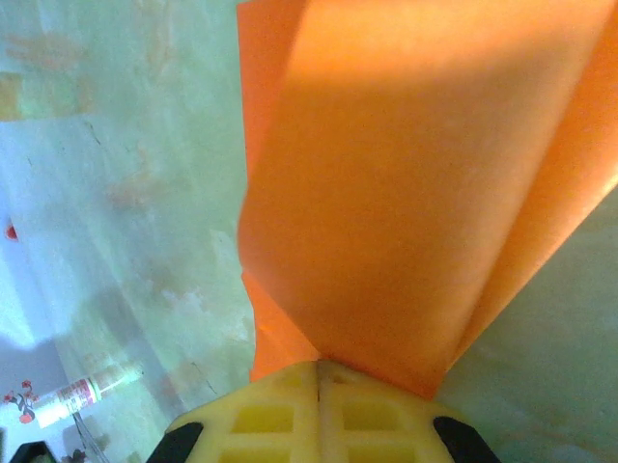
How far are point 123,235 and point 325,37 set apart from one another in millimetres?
156

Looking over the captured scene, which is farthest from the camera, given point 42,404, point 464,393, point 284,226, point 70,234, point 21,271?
point 21,271

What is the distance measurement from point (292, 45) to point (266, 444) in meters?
0.070

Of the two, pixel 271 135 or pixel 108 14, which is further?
pixel 108 14

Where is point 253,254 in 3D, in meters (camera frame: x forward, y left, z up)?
(0.101, 0.016, -0.006)

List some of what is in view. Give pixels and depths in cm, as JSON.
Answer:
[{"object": "counter", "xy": [116, 194], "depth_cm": 17.4}, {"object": "folded paper", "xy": [414, 194], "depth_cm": 6.1}]

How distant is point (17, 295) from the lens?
608 mm

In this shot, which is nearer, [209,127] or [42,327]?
[209,127]

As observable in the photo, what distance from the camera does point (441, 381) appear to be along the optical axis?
7.0 centimetres

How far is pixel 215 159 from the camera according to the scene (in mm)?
105

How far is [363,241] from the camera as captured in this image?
71 millimetres

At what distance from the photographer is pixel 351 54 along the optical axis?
0.062m

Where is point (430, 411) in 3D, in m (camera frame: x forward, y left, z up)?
(0.065, -0.021, -0.031)

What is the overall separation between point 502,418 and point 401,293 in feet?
0.087

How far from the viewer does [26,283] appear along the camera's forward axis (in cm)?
61.6

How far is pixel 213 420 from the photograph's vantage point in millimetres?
64

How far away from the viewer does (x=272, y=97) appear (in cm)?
7.9

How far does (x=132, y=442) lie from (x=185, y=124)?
0.315m
